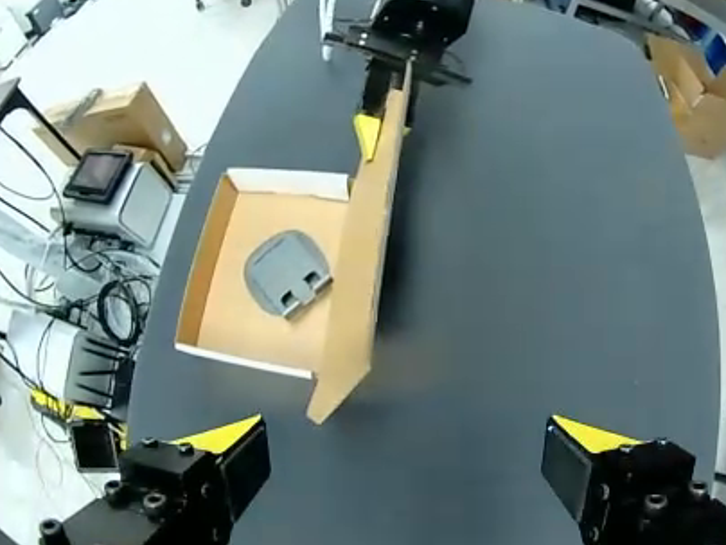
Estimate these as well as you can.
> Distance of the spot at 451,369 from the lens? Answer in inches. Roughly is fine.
around 13 inches
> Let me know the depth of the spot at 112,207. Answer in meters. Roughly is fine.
around 0.99 meters
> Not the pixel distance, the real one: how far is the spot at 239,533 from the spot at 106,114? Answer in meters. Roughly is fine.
around 1.33 meters
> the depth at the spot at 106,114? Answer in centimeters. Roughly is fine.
around 102 centimeters
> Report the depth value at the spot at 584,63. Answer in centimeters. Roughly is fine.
around 49 centimeters
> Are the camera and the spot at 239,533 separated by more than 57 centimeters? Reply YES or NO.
NO
